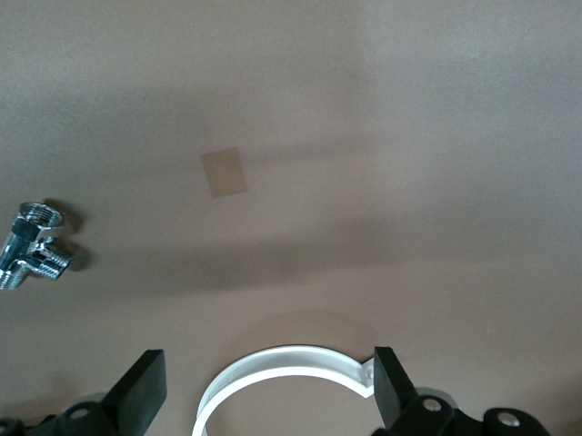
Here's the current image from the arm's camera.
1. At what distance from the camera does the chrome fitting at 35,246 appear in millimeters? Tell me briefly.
Around 219 mm.
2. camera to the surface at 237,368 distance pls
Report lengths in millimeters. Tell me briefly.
278 mm.
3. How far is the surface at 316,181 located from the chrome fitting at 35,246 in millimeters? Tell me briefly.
Looks like 182 mm.
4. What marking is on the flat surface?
There is a small tan, roughly rectangular patch on it.
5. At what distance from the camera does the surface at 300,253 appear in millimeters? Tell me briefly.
Roughly 254 mm from the viewpoint.
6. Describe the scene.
A robot gripper's two black fingers reach in from the bottom over a plain, greyish-beige surface. A white curved piece lies between them, and a shiny chrome fitting sits by the left edge. The surface also has a small tan patch and some soft shadows.
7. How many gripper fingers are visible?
Two black gripper fingers are visible.
